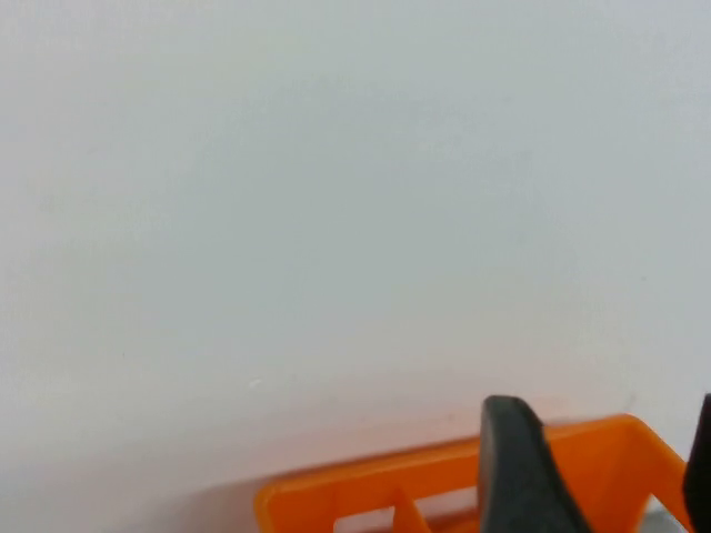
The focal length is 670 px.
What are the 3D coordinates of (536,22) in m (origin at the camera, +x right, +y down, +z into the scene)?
(0.077, -0.106, 0.282)

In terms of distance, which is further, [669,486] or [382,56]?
[669,486]

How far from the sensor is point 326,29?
0.830ft

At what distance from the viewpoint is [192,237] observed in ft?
0.91

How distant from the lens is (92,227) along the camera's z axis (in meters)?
0.26

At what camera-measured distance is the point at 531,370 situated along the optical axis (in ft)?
1.29

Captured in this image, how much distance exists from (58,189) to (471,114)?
0.561ft

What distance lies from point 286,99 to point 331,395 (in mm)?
159

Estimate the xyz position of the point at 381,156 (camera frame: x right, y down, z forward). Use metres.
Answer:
(0.013, -0.052, 0.289)

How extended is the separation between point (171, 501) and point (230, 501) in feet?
0.10

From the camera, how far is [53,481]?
0.32 m

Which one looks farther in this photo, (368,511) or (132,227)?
(368,511)

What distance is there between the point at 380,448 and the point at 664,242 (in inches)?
7.71

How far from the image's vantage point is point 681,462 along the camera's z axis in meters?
0.35

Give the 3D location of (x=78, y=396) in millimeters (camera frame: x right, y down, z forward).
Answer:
(-121, 54, 298)

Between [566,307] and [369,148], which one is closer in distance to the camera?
[369,148]

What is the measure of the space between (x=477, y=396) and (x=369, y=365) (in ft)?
0.26

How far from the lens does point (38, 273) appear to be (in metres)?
0.26

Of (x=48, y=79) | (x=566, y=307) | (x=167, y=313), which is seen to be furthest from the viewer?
(x=566, y=307)

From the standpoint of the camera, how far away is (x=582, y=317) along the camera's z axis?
384 mm

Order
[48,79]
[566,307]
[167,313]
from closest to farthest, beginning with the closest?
1. [48,79]
2. [167,313]
3. [566,307]

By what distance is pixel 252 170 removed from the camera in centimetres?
27.2

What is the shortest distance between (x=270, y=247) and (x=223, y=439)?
110mm
